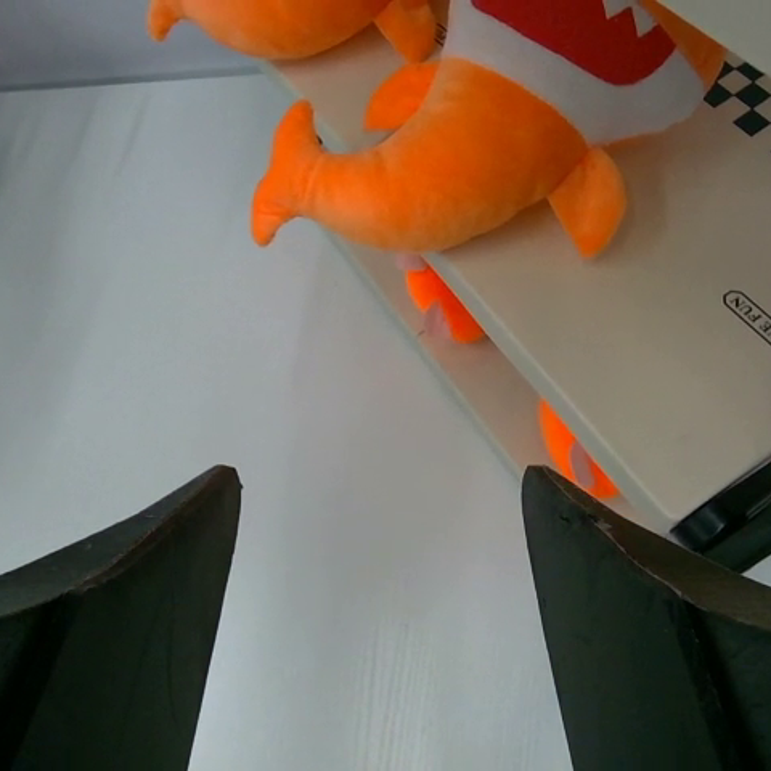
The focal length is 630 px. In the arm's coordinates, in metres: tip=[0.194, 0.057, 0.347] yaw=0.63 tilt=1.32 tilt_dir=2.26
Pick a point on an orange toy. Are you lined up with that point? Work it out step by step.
Orange toy: at (257, 28)
Where the gripper would land if it went straight down: (474, 618)
Error right in the picture: about -0.085 m
Error up in the picture: about 0.274 m
Picture right, in the arm's axes = (cos(yaw), sin(yaw)) = (cos(0.63), sin(0.63)) = (0.808, 0.589)
Picture up, in the arm's axes = (-sin(yaw), cos(yaw)) = (-0.589, 0.808)
Move = error right * picture right + error up * picture up = -0.085 * (0.808, 0.589) + 0.274 * (-0.589, 0.808) = (-0.230, 0.171) m
New position = tip + move = (0.194, 0.057) + (-0.230, 0.171) = (-0.036, 0.228) m
Distance to move = sqrt((-0.230)^2 + 0.171^2) = 0.287 m
Lined up (within 0.02 m)? 0.287 >= 0.02, so no
